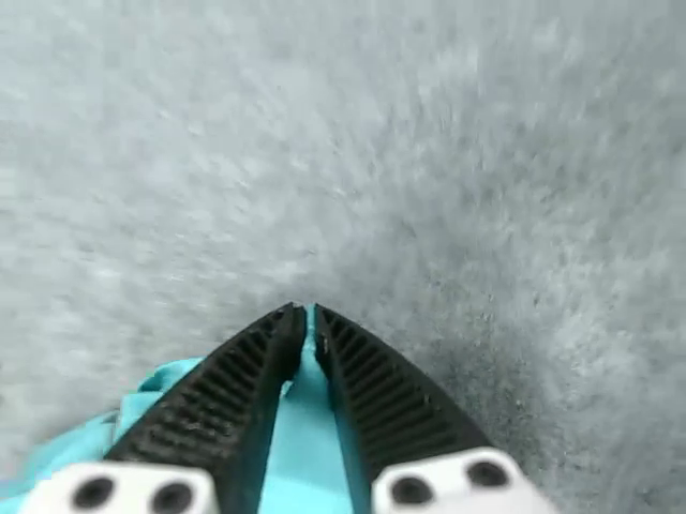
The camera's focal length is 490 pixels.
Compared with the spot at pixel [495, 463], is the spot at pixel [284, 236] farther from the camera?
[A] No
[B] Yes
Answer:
B
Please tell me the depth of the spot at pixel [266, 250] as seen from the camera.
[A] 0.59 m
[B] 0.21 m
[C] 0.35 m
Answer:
B
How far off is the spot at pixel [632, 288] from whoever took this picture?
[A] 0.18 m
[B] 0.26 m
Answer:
A
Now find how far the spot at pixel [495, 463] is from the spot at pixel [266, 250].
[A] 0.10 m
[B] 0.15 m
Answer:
B
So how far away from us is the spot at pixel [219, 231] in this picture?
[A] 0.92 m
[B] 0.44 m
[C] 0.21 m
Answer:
C
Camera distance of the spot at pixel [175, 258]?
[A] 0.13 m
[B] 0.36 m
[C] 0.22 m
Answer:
C
